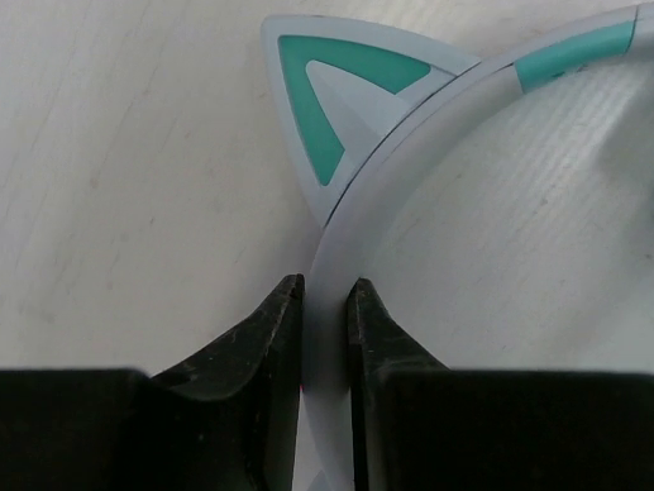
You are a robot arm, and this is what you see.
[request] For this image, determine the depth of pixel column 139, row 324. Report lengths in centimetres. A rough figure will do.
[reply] Estimated at 17 centimeters.
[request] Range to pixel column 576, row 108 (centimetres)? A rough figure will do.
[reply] I'd estimate 13 centimeters.
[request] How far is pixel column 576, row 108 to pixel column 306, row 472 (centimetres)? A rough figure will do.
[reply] About 15 centimeters apart.
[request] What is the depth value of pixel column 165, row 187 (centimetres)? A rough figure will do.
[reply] Around 15 centimeters.
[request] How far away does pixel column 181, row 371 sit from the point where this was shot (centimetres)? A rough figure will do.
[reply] The camera is 8 centimeters from pixel column 181, row 371.
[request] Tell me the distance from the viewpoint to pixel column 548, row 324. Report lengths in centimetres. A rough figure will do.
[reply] That's 15 centimeters.
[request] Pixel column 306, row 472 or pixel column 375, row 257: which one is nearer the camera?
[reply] It's pixel column 375, row 257.
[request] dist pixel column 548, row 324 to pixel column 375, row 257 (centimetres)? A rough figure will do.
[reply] I'd say 6 centimeters.
